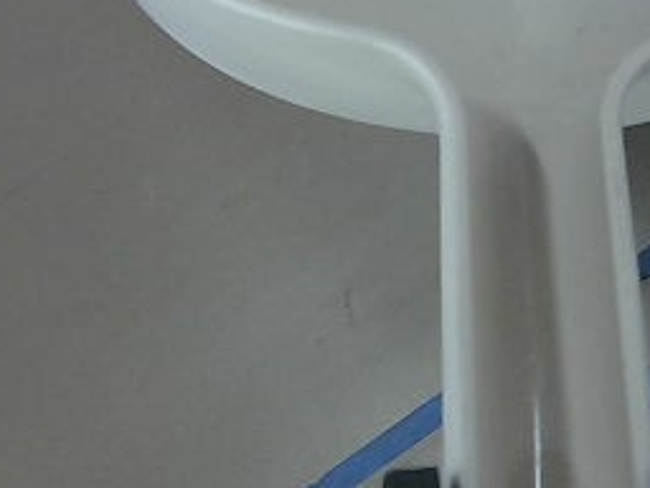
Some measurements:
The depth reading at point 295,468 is 43.4 centimeters.
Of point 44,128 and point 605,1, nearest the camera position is point 605,1.
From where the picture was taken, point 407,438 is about 42.5 centimeters away.
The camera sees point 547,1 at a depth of 23.4 centimeters.
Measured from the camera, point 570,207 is 17.1 centimeters away.
